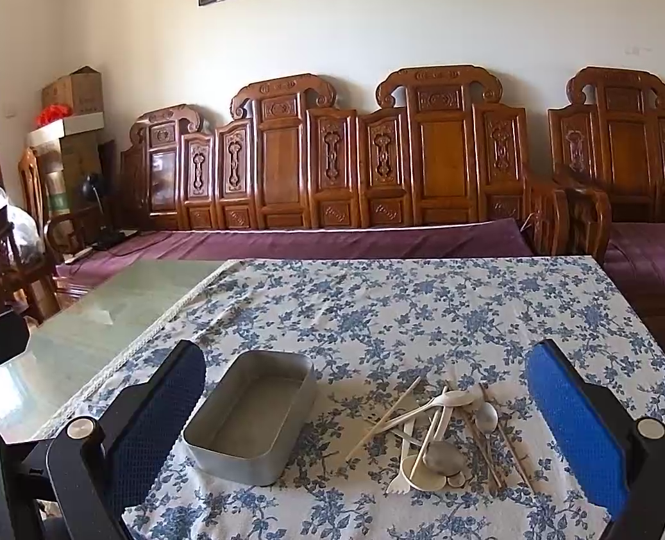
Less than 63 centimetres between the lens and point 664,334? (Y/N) N.
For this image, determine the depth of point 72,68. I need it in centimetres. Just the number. 197
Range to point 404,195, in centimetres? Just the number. 158
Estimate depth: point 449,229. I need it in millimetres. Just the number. 1467
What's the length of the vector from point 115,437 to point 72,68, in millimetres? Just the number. 2892
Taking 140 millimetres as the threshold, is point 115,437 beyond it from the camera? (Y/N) N.
